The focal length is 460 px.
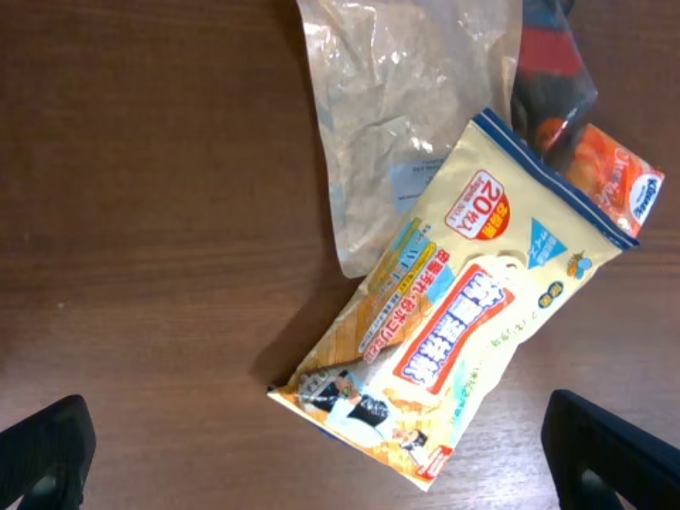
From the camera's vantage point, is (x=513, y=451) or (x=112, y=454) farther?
(x=513, y=451)

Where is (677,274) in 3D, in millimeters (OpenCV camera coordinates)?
(268, 15, 373)

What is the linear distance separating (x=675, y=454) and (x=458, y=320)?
0.715ft

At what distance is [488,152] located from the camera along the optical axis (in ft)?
0.908

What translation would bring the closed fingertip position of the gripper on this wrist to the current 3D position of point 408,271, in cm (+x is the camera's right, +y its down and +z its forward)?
(4.6, -2.4, 18.3)

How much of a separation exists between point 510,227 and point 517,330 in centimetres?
7.0

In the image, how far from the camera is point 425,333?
28.1cm

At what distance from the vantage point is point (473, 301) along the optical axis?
0.284m

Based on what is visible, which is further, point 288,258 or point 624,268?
point 624,268

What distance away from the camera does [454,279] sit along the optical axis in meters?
0.276

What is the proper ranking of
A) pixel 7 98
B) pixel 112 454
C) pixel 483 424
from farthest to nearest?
pixel 483 424 > pixel 112 454 > pixel 7 98

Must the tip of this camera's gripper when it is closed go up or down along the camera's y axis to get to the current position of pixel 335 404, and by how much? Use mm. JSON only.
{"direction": "down", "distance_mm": 58}

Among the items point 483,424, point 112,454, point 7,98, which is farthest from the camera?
point 483,424

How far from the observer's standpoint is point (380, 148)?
0.296 metres

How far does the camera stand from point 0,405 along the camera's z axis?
0.275 meters

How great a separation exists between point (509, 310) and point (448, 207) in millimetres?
77

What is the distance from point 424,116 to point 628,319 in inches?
9.14

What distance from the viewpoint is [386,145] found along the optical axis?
0.295 m

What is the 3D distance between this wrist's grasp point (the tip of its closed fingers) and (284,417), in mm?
235

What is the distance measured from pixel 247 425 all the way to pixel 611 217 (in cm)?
28.6

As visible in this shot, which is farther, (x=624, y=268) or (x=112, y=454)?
(x=624, y=268)

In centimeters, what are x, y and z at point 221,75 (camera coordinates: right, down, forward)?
(-7.6, -11.4, 29.0)

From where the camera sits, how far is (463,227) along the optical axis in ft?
0.902

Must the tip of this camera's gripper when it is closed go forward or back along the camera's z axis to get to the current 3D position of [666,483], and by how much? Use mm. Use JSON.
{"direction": "back", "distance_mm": 30}

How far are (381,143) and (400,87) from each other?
1.45 inches

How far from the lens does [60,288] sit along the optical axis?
10.95 inches

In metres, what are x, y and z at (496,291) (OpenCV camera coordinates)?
(0.095, 0.022, 0.285)
